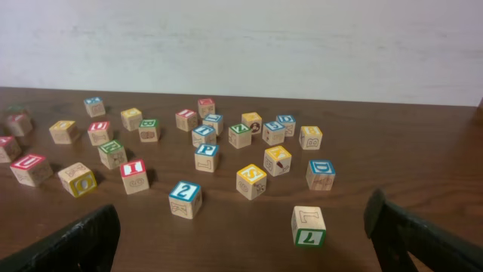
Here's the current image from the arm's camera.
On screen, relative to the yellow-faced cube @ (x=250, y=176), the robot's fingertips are lower.
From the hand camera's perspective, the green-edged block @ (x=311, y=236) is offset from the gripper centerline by 131 mm down.
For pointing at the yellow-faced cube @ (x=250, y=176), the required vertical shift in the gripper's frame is down.
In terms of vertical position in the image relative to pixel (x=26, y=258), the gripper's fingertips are further up.
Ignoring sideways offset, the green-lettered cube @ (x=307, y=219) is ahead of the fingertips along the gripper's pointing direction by 124 mm.
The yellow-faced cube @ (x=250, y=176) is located 218 mm from the end effector's fingertips.
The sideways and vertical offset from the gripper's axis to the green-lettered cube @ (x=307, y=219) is 71 mm right and 115 mm down.
